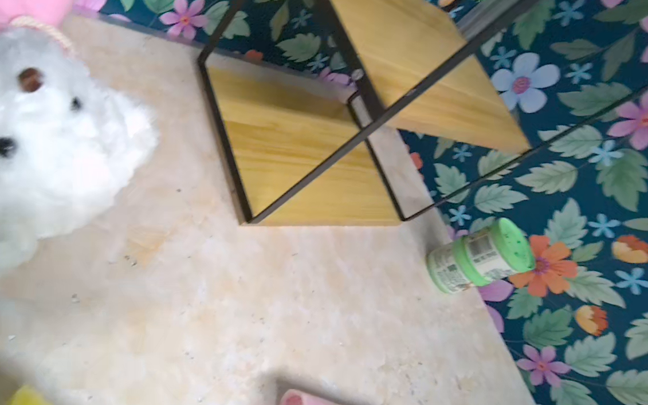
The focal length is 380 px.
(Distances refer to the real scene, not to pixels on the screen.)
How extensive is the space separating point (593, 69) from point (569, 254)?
0.835 feet

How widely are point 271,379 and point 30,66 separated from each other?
0.941ft

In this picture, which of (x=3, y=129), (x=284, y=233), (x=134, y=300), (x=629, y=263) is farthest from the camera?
(x=629, y=263)

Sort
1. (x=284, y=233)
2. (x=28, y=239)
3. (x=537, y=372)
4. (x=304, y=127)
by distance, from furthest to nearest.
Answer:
(x=537, y=372) → (x=304, y=127) → (x=284, y=233) → (x=28, y=239)

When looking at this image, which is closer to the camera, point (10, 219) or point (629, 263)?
point (10, 219)

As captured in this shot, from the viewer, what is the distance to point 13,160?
0.178 meters

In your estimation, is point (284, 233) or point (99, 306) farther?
point (284, 233)

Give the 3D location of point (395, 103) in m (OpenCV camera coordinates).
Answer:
(0.043, -0.061, 0.285)

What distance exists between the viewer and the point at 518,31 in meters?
0.750

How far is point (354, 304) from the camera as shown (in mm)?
459

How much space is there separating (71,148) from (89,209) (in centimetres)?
4.1

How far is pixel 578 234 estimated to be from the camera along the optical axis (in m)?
0.698

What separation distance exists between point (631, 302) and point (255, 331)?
22.37 inches

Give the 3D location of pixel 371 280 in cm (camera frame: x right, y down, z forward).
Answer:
(5.2, 9.2, 50.3)

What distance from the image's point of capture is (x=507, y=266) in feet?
1.836

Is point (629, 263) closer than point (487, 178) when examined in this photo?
Yes

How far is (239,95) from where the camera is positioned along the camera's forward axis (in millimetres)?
472

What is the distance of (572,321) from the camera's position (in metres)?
0.698

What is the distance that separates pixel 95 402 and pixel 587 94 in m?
0.750

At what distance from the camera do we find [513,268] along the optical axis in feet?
1.838

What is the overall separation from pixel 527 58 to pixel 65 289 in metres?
0.754

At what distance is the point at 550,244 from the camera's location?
0.717 meters

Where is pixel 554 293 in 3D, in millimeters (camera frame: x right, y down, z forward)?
(340, 136, 712)
